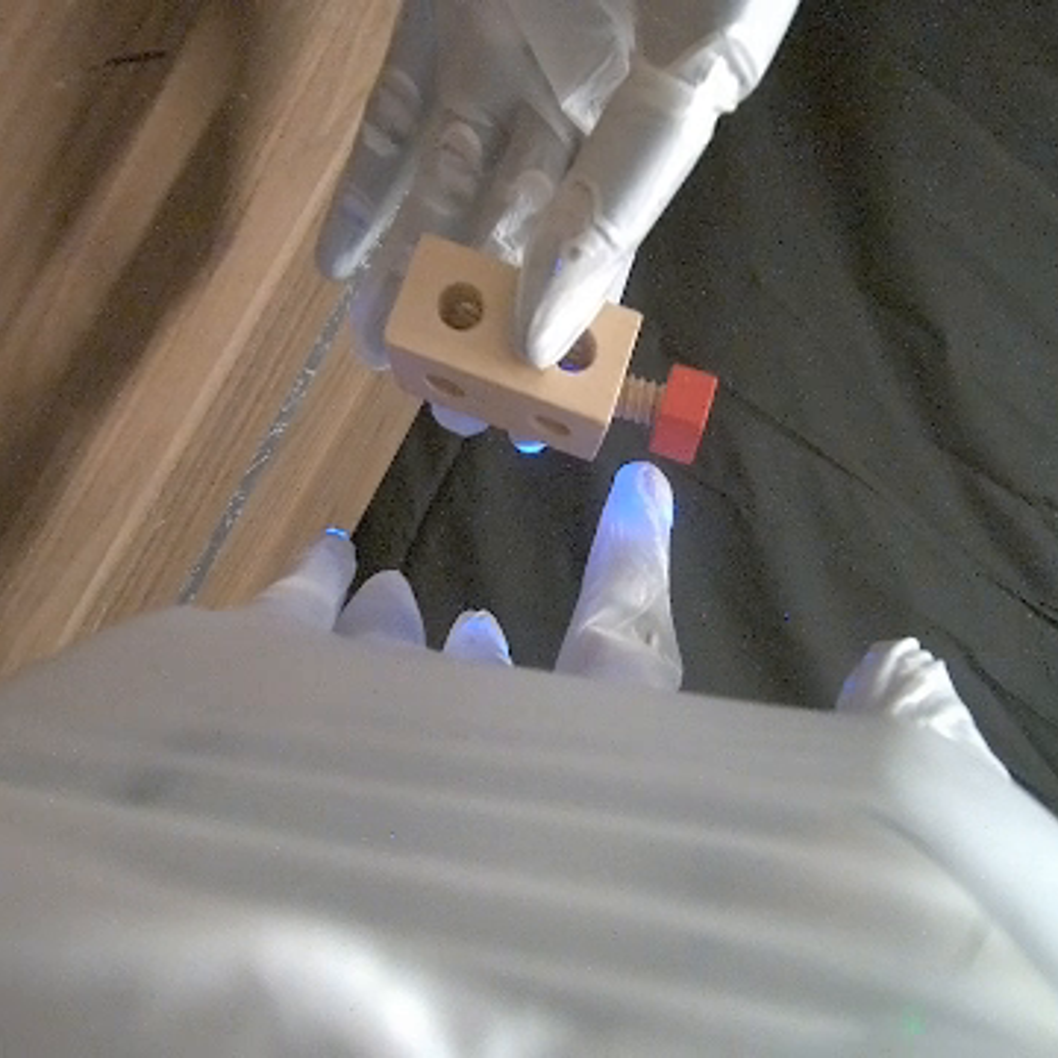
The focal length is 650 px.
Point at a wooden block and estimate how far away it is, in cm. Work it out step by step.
Pixel: (462, 368)
Edges: (397, 305), (619, 391)
Span in the image = sqrt((619 - 397)^2 + (391 - 305)^2) = 238 px
Actual span ≈ 6.7 cm
Depth = focal length * actual span / span in the image = 650 * 6.7 / 238 = 18.3 cm
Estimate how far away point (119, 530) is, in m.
0.285
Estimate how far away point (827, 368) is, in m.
0.693
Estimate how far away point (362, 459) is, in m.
0.551
